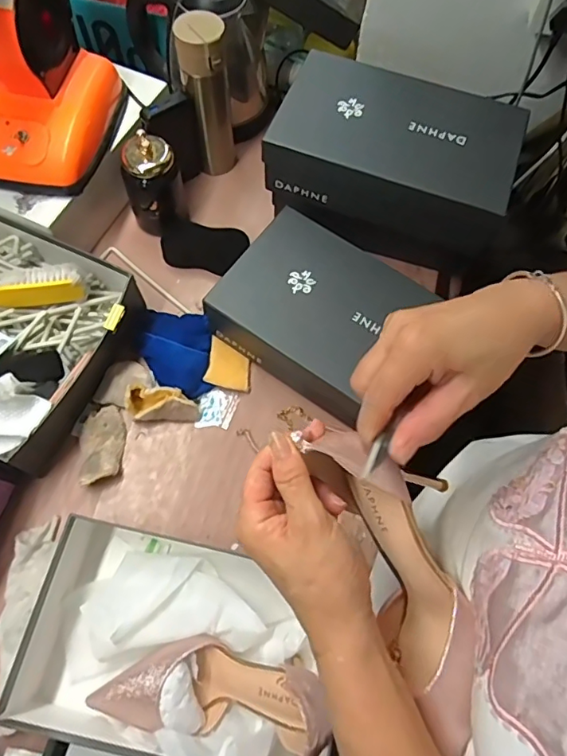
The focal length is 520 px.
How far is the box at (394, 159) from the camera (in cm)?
67.8
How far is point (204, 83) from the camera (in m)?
0.720
